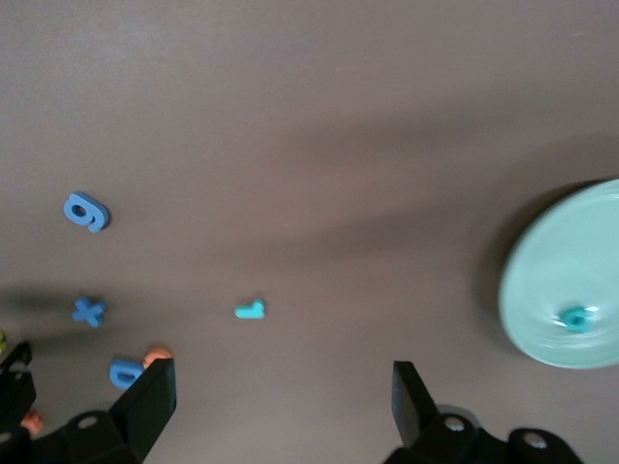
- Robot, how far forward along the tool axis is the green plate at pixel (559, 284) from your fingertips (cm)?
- 19.3 cm
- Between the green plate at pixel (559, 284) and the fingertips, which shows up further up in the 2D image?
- the green plate at pixel (559, 284)
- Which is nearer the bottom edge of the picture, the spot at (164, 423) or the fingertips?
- the spot at (164, 423)
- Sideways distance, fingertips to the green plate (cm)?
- 25.2 cm right
